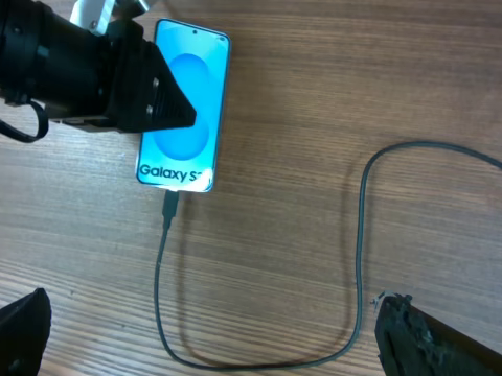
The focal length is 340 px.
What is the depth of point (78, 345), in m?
0.342
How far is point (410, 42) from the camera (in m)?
0.289
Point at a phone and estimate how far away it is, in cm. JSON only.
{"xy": [179, 150], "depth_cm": 31.0}
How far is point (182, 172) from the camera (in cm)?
31.1
